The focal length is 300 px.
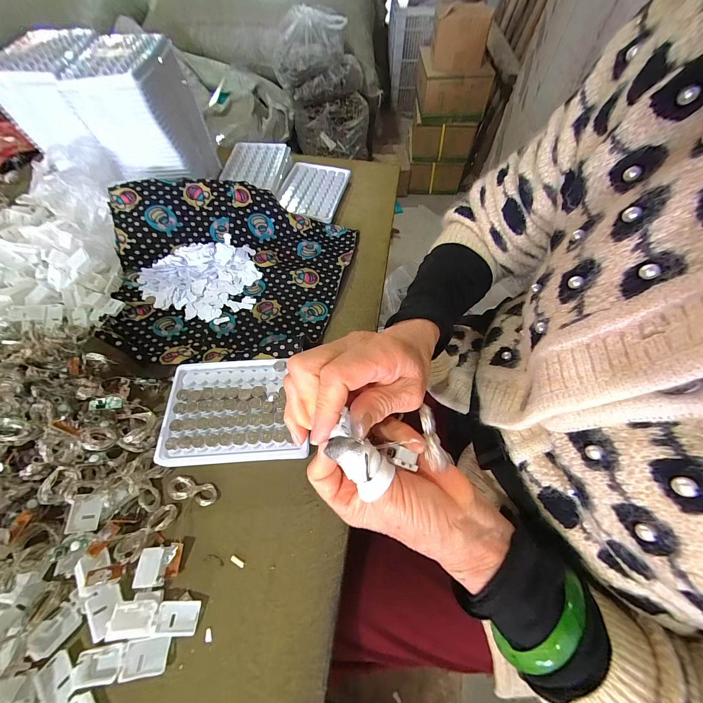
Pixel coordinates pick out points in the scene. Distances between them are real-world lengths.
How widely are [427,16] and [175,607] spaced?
9.688ft

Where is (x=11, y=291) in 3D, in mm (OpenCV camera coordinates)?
(-396, -70, 345)

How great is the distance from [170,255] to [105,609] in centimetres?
34.7

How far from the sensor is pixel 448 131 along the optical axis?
1.446 m

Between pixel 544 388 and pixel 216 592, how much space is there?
0.912 ft

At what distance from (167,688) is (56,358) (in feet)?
0.949

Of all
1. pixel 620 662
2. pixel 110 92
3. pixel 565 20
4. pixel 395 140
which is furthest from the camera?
pixel 395 140

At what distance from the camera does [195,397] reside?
0.276 m

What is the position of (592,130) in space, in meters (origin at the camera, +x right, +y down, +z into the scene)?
(0.165, -0.151, 0.202)

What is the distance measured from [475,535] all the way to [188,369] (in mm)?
285

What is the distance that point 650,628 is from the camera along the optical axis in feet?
0.645

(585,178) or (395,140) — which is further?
(395,140)

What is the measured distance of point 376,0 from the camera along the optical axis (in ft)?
6.146

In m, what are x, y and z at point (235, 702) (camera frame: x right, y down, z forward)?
(-0.077, 0.233, 0.197)

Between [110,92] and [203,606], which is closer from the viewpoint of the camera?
[203,606]

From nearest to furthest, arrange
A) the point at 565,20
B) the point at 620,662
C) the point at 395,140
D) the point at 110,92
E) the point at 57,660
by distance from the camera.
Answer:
the point at 620,662 → the point at 57,660 → the point at 110,92 → the point at 565,20 → the point at 395,140

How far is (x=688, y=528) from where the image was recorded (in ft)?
0.440

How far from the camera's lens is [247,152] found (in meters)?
0.481

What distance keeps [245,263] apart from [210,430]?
0.218m

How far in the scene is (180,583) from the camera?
0.228 metres

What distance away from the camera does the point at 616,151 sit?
181 millimetres

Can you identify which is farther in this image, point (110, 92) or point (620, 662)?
point (110, 92)

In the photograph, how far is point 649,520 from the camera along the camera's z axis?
14.7cm
